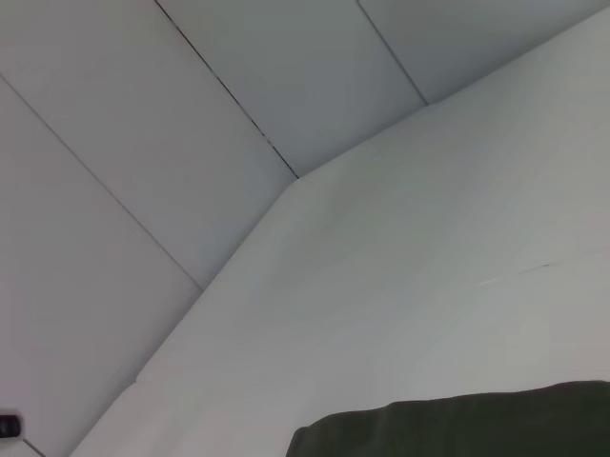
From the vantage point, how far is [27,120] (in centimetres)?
96.0

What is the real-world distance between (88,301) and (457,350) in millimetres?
708

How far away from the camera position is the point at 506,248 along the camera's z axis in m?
0.501

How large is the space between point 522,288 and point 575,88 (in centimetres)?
35.3

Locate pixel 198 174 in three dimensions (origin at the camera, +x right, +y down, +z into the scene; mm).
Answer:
(-225, -115, 1170)

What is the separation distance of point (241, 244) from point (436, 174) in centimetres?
55.3

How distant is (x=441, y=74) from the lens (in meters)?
1.003

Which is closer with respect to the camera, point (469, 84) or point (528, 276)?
point (528, 276)

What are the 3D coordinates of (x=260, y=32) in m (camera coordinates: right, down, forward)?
(-0.095, -0.384, 1.122)

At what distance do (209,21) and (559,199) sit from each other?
34.28 inches

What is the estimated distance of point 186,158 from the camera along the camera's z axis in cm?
115.9

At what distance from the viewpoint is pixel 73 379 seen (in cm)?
90.8

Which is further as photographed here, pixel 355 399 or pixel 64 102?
pixel 64 102

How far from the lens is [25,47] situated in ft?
3.231

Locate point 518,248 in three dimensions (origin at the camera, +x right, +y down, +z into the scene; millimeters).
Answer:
(175, 14, 489)

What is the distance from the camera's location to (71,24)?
1.051 m

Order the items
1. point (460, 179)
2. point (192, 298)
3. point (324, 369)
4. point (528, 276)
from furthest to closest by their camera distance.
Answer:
point (192, 298) → point (460, 179) → point (324, 369) → point (528, 276)

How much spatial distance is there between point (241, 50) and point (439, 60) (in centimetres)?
41.0

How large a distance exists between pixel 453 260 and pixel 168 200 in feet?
2.300

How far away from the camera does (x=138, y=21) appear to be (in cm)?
115.2

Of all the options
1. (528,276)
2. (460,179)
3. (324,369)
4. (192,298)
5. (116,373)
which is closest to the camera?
(528,276)

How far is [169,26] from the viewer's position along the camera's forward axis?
1.201 meters
